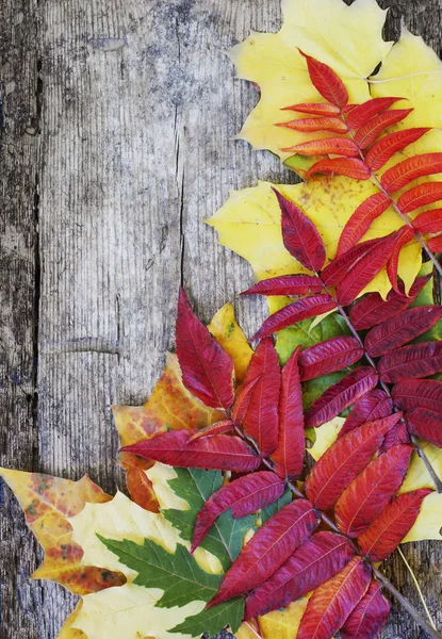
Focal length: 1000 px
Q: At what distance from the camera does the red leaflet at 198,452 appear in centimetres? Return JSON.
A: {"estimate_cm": 59.1}
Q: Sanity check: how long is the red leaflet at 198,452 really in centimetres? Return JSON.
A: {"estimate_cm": 8.2}
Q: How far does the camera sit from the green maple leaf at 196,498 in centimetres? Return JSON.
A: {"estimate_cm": 60.0}
